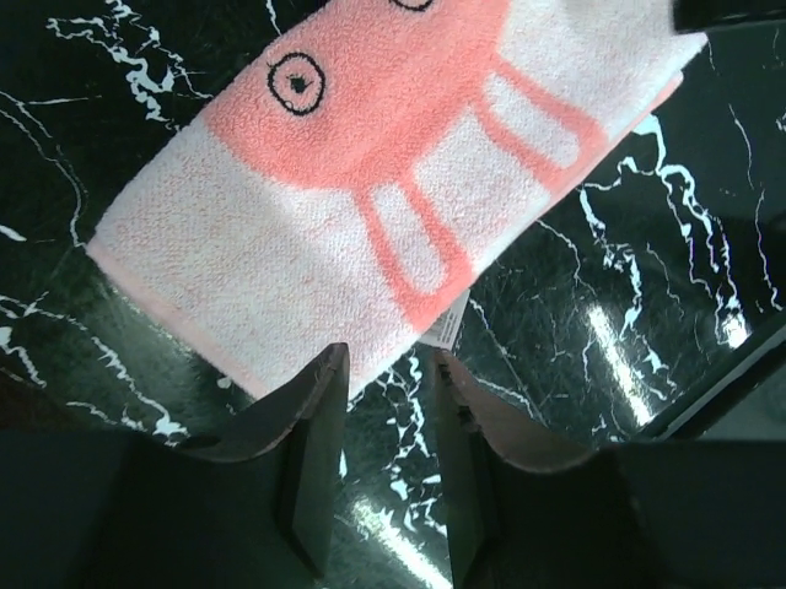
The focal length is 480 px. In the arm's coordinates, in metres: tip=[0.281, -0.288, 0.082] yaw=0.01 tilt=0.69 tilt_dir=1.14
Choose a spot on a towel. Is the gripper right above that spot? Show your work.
Towel: at (366, 166)
Where the gripper would land: (351, 320)
Offset right in the picture ~ 0.007 m
Offset up in the picture ~ 0.060 m
Picture right, in the arm's axes = (cos(yaw), sin(yaw)) = (cos(0.01), sin(0.01)) = (1.000, 0.010)
Picture up, in the arm's axes = (-sin(yaw), cos(yaw)) = (-0.010, 1.000)
Move = offset right * picture right + offset up * picture up = 0.007 * (1.000, 0.010) + 0.060 * (-0.010, 1.000) = (0.006, 0.060) m
New position = tip + move = (0.281, -0.288) + (0.006, 0.060) = (0.287, -0.228) m
Distance to move = sqrt(0.006**2 + 0.060**2) = 0.060 m
Lined up (within 0.02 m)? 0.060 >= 0.02, so no
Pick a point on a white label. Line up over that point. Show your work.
White label: at (440, 336)
Where the gripper would land: (351, 320)
Offset right in the picture ~ 0.051 m
Offset up in the picture ~ -0.021 m
Picture right, in the arm's axes = (cos(yaw), sin(yaw)) = (cos(0.01), sin(0.01)) = (1.000, 0.010)
Picture up, in the arm's axes = (-sin(yaw), cos(yaw)) = (-0.010, 1.000)
Move = offset right * picture right + offset up * picture up = 0.051 * (1.000, 0.010) + (-0.021) * (-0.010, 1.000) = (0.051, -0.020) m
New position = tip + move = (0.281, -0.288) + (0.051, -0.020) = (0.332, -0.308) m
Distance to move = sqrt(0.051**2 + (-0.020)**2) = 0.055 m
Lined up before the move (within 0.02 m)? 0.055 >= 0.02, so no
